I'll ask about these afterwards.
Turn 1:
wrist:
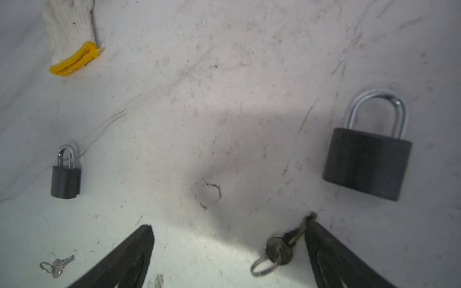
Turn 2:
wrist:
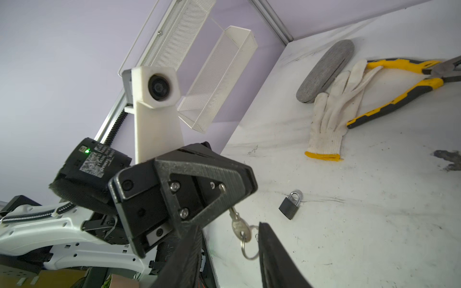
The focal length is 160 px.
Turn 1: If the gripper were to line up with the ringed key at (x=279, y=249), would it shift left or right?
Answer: right
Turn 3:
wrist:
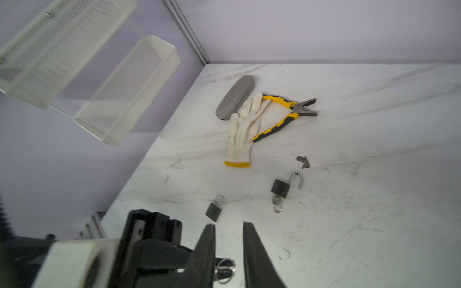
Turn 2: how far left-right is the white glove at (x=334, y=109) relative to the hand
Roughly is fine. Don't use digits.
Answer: right by twenty-two centimetres
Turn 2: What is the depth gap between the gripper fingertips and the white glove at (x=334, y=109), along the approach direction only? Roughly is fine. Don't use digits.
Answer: twenty-six centimetres
